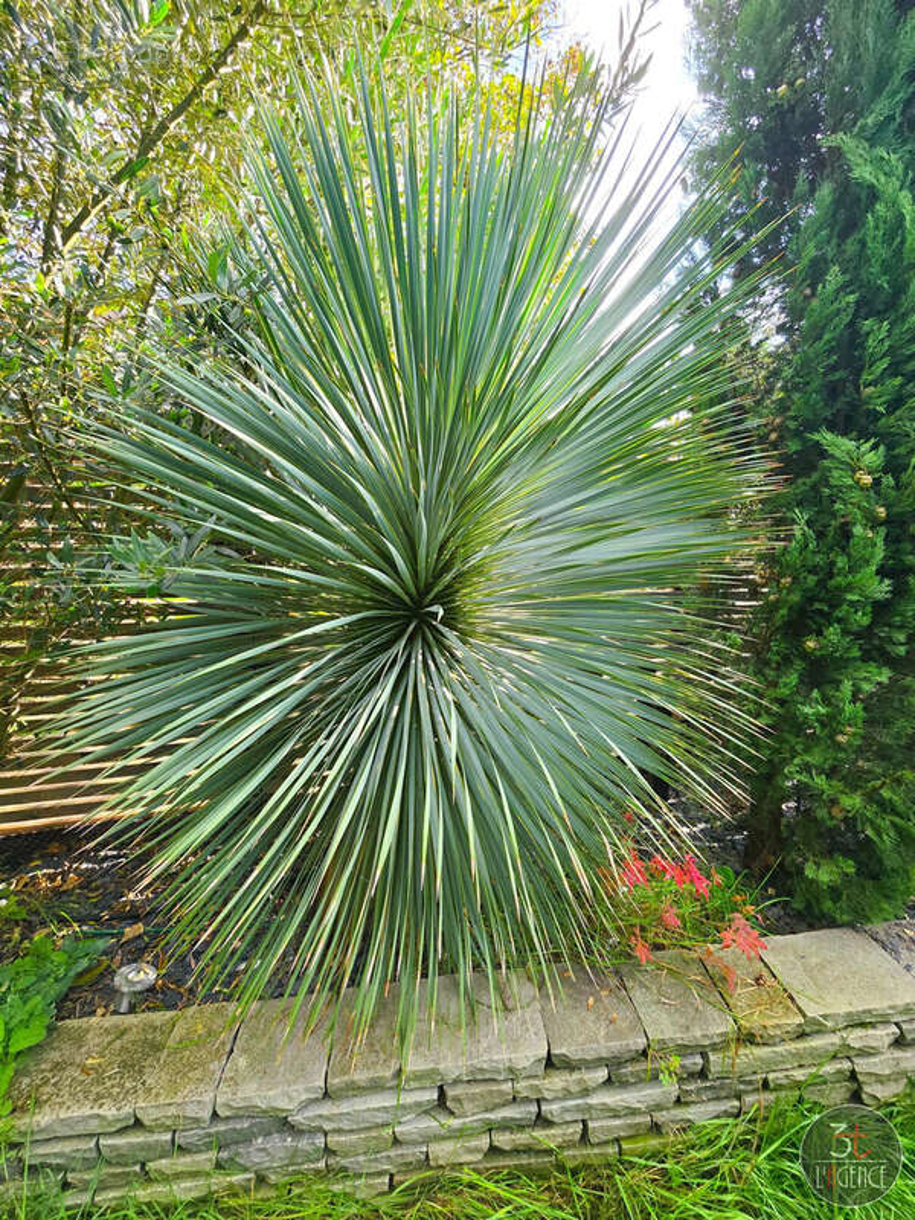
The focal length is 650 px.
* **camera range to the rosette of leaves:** 0.913m
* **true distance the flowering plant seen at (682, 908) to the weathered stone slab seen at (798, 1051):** 0.231m
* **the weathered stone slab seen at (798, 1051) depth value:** 0.943m
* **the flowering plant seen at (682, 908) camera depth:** 1.055m
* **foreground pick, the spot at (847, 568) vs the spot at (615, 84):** the spot at (615, 84)
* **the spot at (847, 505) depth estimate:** 1.085m
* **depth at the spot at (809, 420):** 1.183m
